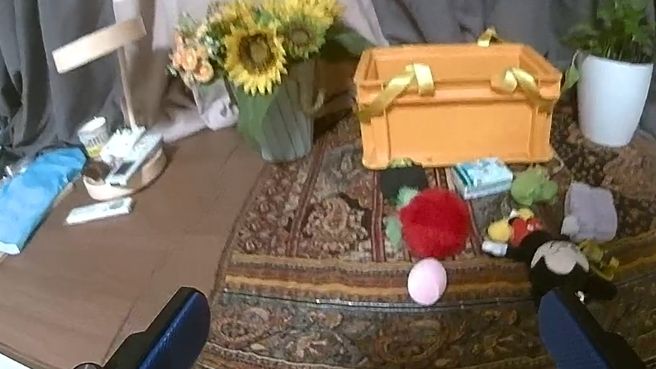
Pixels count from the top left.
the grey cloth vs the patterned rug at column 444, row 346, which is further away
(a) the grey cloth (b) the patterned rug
(a)
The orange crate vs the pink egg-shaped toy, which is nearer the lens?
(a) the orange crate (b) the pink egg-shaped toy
(b)
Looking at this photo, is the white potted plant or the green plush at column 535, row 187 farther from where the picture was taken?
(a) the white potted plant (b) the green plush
(a)
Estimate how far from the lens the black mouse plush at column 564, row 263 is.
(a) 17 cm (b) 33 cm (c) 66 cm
(b)
